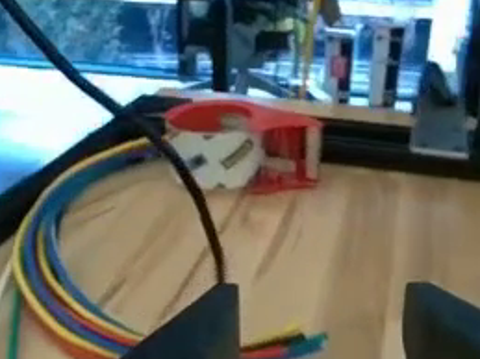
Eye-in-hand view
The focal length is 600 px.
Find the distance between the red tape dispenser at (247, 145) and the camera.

0.500 m

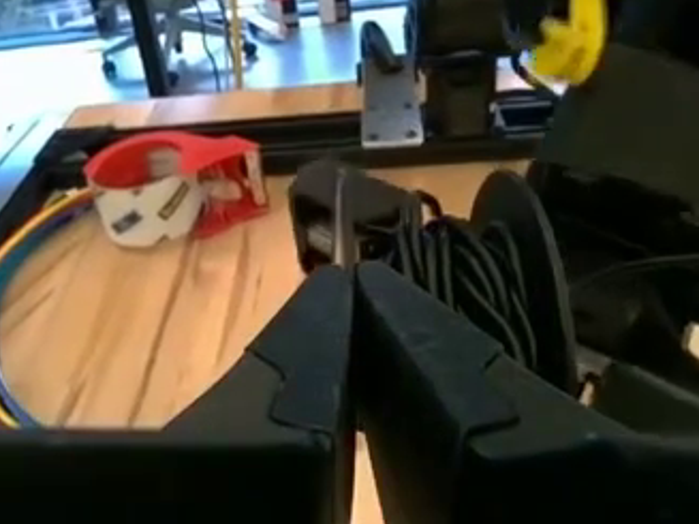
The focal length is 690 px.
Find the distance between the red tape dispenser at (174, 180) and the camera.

0.508 m

